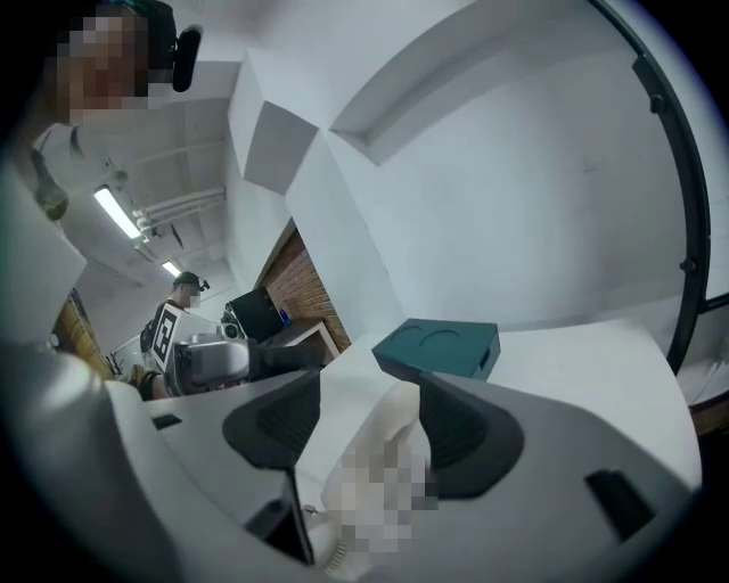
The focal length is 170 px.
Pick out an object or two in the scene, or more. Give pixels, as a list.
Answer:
- handset (383, 456)

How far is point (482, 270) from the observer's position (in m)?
0.47

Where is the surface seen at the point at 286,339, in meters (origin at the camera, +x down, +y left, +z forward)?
(0.401, 0.615, 1.223)

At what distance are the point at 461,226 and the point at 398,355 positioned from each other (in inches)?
16.19

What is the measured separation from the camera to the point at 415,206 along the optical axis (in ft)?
1.74

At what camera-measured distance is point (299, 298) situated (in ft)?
5.20

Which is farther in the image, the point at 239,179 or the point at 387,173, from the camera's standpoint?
the point at 239,179

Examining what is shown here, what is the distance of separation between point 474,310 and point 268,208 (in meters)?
1.29

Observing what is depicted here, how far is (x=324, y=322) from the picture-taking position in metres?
1.42

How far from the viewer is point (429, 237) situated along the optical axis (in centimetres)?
54.2

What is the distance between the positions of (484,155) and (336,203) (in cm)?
45.0

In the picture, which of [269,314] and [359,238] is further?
[269,314]

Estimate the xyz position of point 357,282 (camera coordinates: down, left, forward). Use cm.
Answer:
(-1.7, 3.3, 60.3)

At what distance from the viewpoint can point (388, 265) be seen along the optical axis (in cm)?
50.2

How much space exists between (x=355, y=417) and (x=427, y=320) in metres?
0.28

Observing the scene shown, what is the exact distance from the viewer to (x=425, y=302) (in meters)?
0.65

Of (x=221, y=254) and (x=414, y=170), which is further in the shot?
(x=221, y=254)

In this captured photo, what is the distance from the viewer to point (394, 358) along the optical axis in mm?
328
